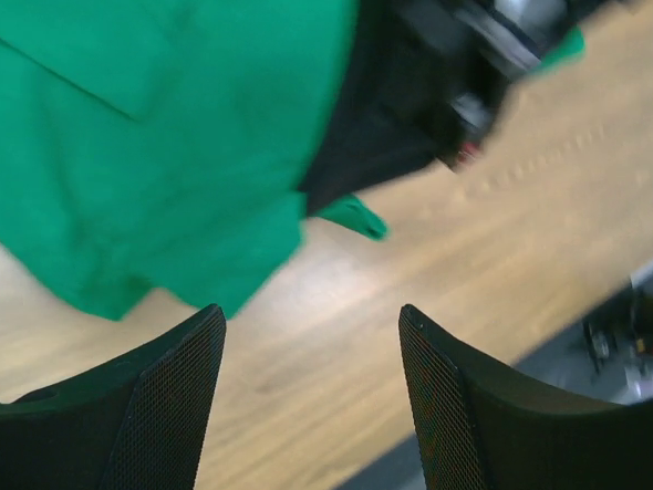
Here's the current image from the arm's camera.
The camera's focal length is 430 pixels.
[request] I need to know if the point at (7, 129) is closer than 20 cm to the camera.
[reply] No
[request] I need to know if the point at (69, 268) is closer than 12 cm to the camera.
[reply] No
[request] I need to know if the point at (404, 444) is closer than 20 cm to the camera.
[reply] No
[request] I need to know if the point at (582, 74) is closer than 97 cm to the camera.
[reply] Yes
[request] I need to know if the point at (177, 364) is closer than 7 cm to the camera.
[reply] No
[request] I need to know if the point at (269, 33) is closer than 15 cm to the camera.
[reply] No
